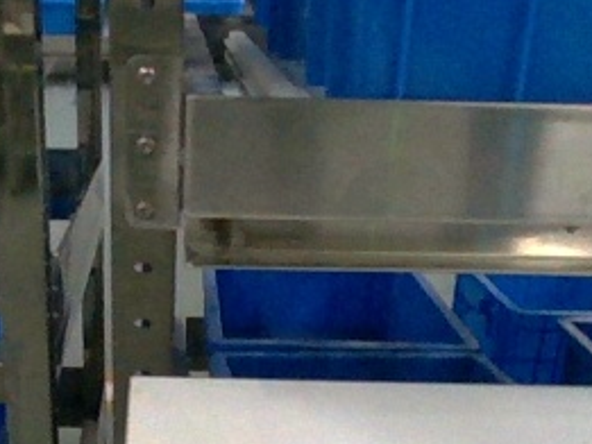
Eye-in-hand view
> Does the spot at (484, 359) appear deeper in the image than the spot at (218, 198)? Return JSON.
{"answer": true}
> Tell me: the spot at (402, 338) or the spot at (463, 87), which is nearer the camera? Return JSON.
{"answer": "spot at (463, 87)"}
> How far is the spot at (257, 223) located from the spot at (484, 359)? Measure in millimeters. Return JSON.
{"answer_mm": 683}
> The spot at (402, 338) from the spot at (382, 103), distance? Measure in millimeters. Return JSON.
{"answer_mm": 1024}
